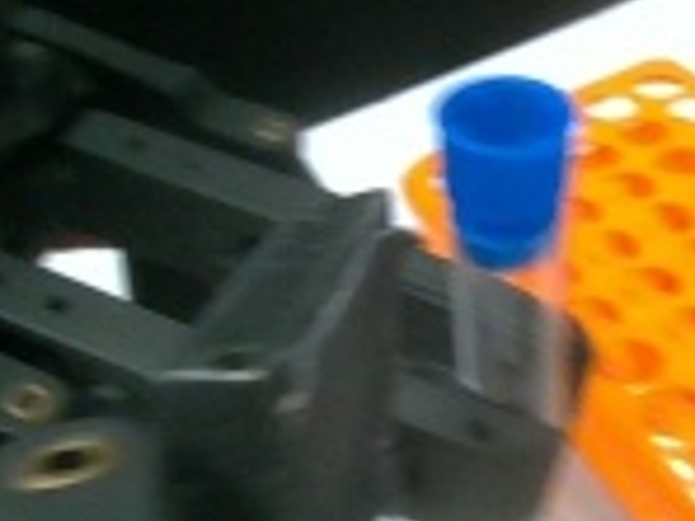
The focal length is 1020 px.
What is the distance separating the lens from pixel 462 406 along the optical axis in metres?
0.137

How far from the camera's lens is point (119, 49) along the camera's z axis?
0.189m

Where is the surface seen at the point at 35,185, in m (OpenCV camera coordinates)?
(-0.048, -0.012, 0.174)

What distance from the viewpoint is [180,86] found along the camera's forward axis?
0.601 ft

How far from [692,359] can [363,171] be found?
0.222m

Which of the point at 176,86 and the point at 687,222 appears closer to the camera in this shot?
the point at 176,86

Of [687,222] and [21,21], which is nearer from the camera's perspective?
[21,21]

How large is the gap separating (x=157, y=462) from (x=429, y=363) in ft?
0.261

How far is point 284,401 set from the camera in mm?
75

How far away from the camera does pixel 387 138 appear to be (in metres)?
0.484

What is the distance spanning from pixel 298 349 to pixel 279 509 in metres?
0.012

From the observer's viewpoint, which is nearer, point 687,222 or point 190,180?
point 190,180

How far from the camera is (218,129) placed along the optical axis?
177 millimetres

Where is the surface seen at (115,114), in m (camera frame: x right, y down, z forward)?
(-0.037, -0.024, 0.177)

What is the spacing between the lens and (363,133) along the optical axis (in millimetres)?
491

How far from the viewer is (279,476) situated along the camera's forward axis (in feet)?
0.252

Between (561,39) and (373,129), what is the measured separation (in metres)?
0.110
